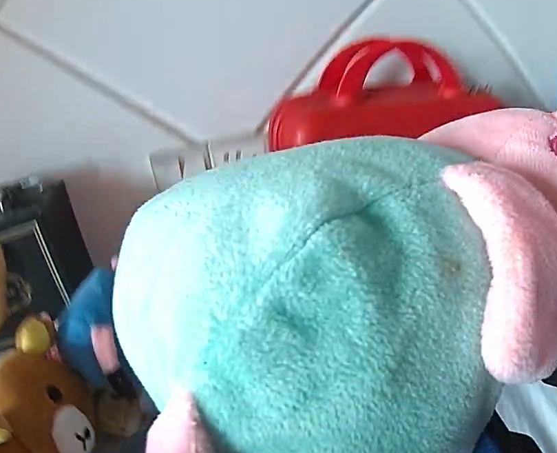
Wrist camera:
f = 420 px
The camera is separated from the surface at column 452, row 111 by 44.5 cm.
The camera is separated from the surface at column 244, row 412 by 6.7 cm.
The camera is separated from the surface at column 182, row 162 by 57.1 cm.
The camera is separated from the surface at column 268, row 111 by 57.4 cm.
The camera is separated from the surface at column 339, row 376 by 6.4 cm.
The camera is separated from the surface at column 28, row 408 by 26.2 cm.
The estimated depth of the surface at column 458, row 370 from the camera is 6.7 cm.
